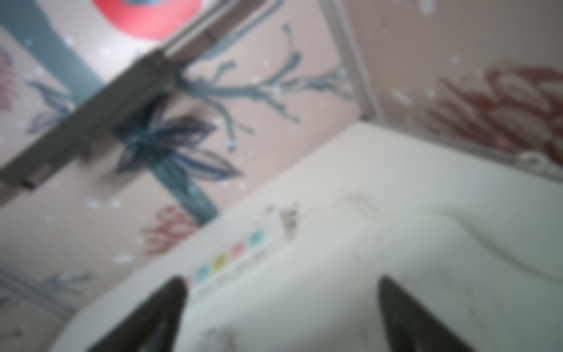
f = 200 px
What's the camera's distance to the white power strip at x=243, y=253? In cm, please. ~36.4 centimeters
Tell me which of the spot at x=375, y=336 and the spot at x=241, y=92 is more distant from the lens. the spot at x=241, y=92
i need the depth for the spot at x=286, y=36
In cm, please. ~52.7 centimeters
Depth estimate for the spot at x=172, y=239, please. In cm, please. ~68.4 centimeters
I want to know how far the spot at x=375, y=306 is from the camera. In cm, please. ~21.6 centimeters
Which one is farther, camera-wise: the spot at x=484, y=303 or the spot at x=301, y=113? the spot at x=301, y=113
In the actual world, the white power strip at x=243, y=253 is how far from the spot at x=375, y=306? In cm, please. ~22.6 centimeters
